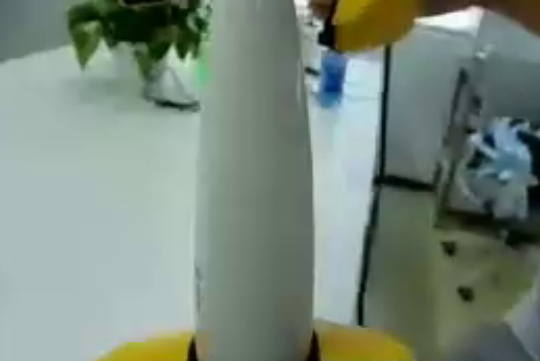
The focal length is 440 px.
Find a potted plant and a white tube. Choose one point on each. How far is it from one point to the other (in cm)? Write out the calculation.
Potted plant: pixel (132, 21), depth ≈ 98.0 cm
White tube: pixel (253, 188), depth ≈ 8.1 cm
Gap in the image plane ≈ 37.6 cm
Depth gap = 98.0 - 8.1 = 89.9 cm
Total distance = √(gap in the image plane² + depth gap²) = √(37.6² + 89.9²) = 97.4 cm
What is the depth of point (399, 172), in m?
2.34
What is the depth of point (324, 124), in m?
0.97
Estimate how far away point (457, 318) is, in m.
1.41
